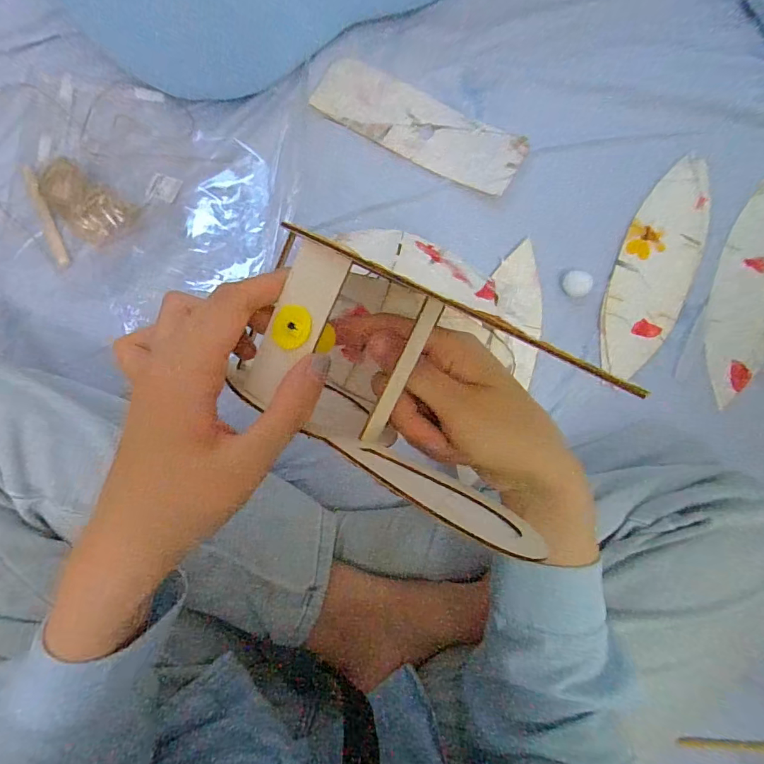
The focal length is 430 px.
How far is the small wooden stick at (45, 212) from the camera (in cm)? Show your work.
Endpoints: (24, 168), (65, 267)
True size ≈ 12.0 cm
Size in pixels = √((65 − 24)² + (267 − 168)²) = 107 px
Depth = focal length × true size / size in pixels = 430 × 12.0 / 107 = 48.2 cm
